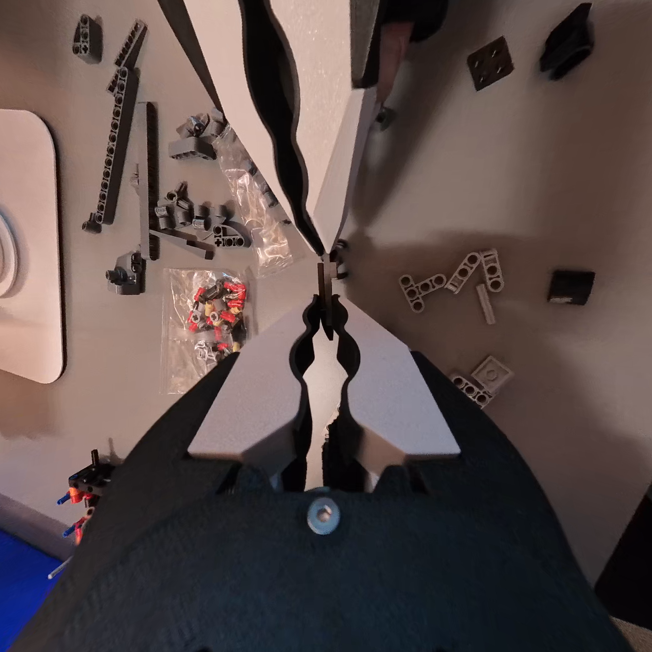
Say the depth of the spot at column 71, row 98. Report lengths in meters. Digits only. 0.202
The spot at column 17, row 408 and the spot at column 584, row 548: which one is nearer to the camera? spot at column 584, row 548
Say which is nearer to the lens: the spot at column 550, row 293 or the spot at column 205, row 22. spot at column 205, row 22
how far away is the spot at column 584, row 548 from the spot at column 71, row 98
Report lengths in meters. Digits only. 0.457
